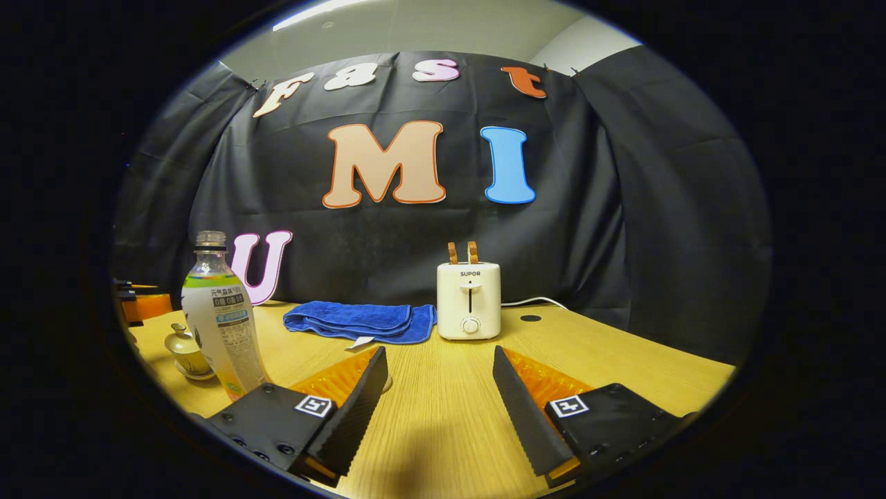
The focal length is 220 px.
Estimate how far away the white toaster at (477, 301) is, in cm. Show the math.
Physical size: about 12.5 cm
Opposite edges: (437, 301), (500, 301)
Apparent size = 500 - 437 = 63 px
Depth = focal length * physical size / apparent size = 220 * 12.5 / 63 = 43.7 cm
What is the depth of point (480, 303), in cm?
41.4
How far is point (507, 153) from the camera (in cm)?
64.7
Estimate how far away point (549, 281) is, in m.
0.677
